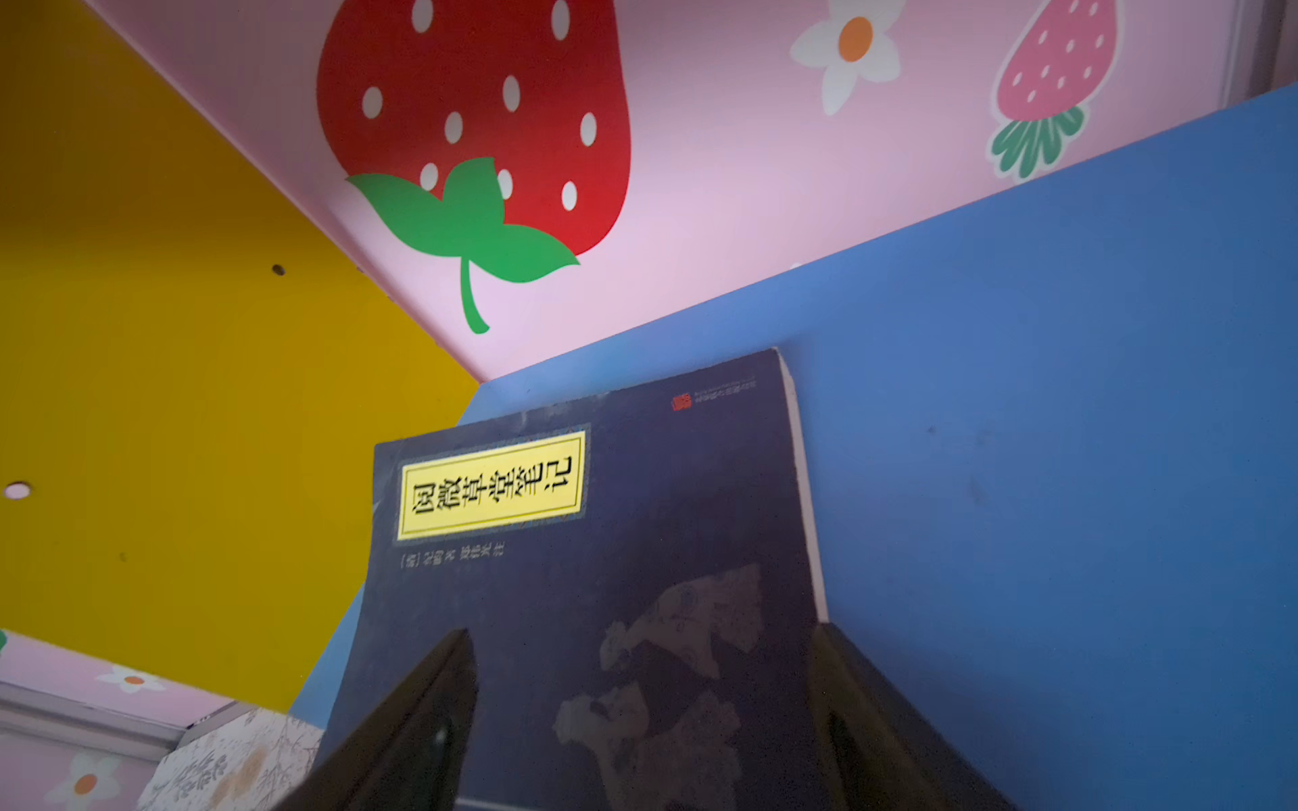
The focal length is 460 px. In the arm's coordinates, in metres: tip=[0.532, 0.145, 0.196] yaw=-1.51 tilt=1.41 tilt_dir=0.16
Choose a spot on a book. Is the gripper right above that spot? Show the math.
Book: pixel (602, 530)
Going straight down, the gripper lands at: (714, 714)
Gap right in the image: about -0.029 m
Gap up in the image: about 0.055 m
Image right, in the arm's axes = (cos(yaw), sin(yaw)) = (cos(-1.51), sin(-1.51)) = (0.061, -0.998)
Image up, in the arm's axes = (-sin(yaw), cos(yaw)) = (0.998, 0.061)
Move = gap right * image right + gap up * image up = -0.029 * (0.061, -0.998) + 0.055 * (0.998, 0.061) = (0.053, 0.032) m
Goal = tip + move = (0.532, 0.145) + (0.053, 0.032) = (0.585, 0.177) m
Distance to move = sqrt(0.053^2 + 0.032^2) = 0.062 m
Lined up (within 0.02 m)? 0.062 >= 0.02, so no
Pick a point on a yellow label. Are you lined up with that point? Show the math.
Yellow label: pixel (520, 482)
Going straight down, the gripper lands at: (714, 714)
Gap right in the image: about -0.063 m
Gap up in the image: about 0.084 m
Image right, in the arm's axes = (cos(yaw), sin(yaw)) = (cos(-1.51), sin(-1.51)) = (0.061, -0.998)
Image up, in the arm's axes = (-sin(yaw), cos(yaw)) = (0.998, 0.061)
Move = gap right * image right + gap up * image up = -0.063 * (0.061, -0.998) + 0.084 * (0.998, 0.061) = (0.080, 0.068) m
Goal = tip + move = (0.532, 0.145) + (0.080, 0.068) = (0.612, 0.213) m
Distance to move = sqrt(0.080^2 + 0.068^2) = 0.105 m
Lined up (within 0.02 m)? 0.105 >= 0.02, so no
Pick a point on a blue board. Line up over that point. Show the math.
Blue board: pixel (1043, 356)
Going straight down, the gripper lands at: (714, 714)
Gap right in the image: about 0.114 m
Gap up in the image: about 0.066 m
Image right, in the arm's axes = (cos(yaw), sin(yaw)) = (cos(-1.51), sin(-1.51)) = (0.061, -0.998)
Image up, in the arm's axes = (-sin(yaw), cos(yaw)) = (0.998, 0.061)
Move = gap right * image right + gap up * image up = 0.114 * (0.061, -0.998) + 0.066 * (0.998, 0.061) = (0.073, -0.110) m
Goal = tip + move = (0.532, 0.145) + (0.073, -0.110) = (0.605, 0.035) m
Distance to move = sqrt(0.073^2 + (-0.110)^2) = 0.132 m
Lined up before moving (within 0.02 m)? 0.132 >= 0.02, so no
